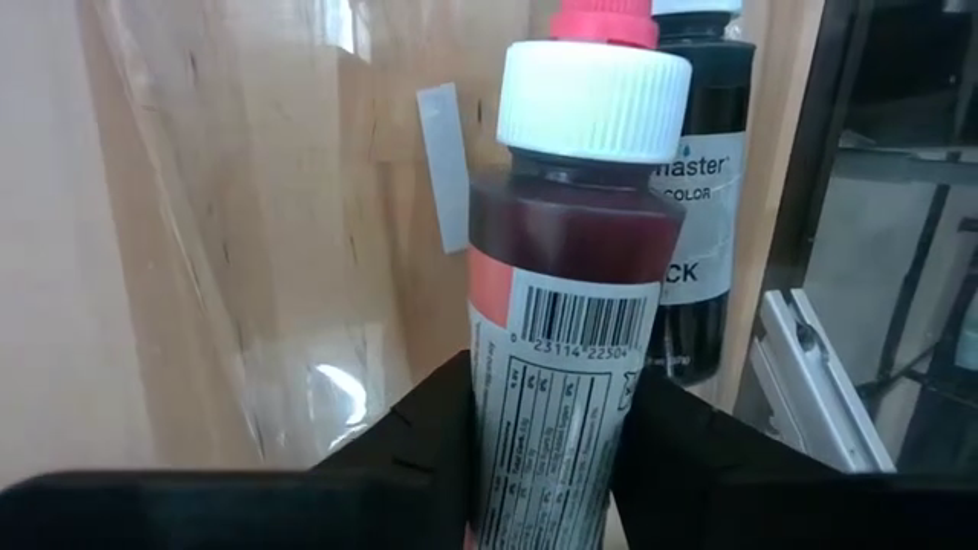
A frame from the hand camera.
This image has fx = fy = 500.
1. Horizontal and vertical move so the jaws point at the bottle at [572, 228]? Reply in plain English.
Aligning the claw with the bottle at [572, 228] in the gripper frame takes 0.0 in right and 1.6 in up.
